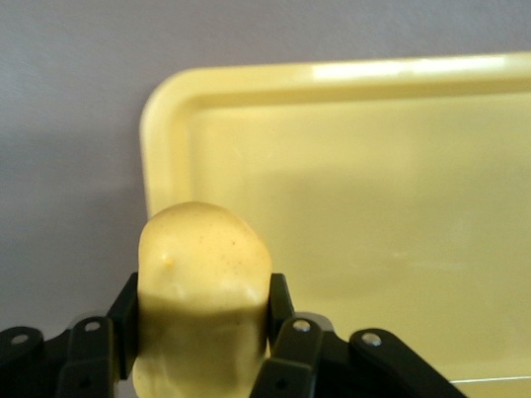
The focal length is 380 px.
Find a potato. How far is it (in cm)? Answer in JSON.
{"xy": [203, 260], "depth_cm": 12.6}
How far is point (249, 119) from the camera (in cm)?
25.0
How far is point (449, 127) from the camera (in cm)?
25.4
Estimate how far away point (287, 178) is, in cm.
25.6
